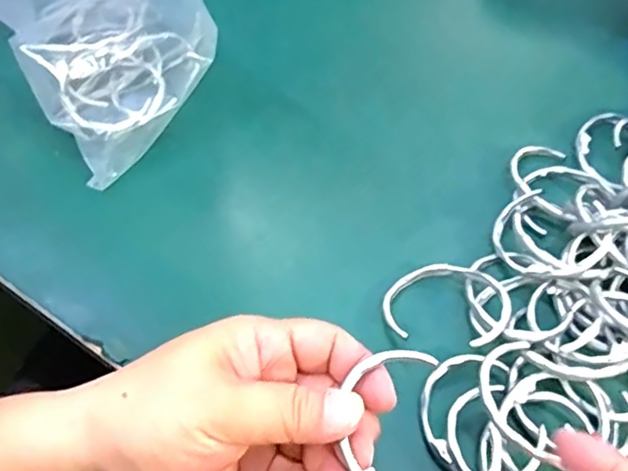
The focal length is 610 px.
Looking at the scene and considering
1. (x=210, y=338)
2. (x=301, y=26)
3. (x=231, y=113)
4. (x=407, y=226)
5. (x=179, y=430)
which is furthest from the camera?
(x=301, y=26)

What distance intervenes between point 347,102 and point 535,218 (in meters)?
0.16

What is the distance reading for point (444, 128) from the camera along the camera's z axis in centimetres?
43.4

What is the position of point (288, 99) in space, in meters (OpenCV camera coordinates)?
(-0.018, -0.097, 0.443)

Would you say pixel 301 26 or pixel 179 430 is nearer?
pixel 179 430

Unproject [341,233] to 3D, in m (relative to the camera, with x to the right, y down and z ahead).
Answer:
(0.017, -0.001, 0.381)

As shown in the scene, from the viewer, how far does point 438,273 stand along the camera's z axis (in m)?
0.35

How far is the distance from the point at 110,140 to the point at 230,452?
235 millimetres

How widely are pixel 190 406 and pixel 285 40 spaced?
339 mm

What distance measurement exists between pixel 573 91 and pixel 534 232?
0.461 ft

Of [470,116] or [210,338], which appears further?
[470,116]

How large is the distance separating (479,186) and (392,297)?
105 mm

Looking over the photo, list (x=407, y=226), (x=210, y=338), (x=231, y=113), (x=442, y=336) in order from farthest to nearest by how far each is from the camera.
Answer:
(x=231, y=113) > (x=407, y=226) > (x=442, y=336) > (x=210, y=338)

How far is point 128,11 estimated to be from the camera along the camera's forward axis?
0.44 meters

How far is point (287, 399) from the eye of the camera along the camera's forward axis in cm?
22.8

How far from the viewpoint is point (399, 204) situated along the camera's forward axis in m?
0.39

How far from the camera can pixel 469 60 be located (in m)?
0.47

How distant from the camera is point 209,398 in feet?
0.71

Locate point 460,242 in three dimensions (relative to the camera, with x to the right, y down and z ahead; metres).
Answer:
(0.089, 0.004, 0.370)

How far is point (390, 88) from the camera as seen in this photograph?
1.510ft

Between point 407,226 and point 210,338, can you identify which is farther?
point 407,226

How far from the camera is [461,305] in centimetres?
34.7
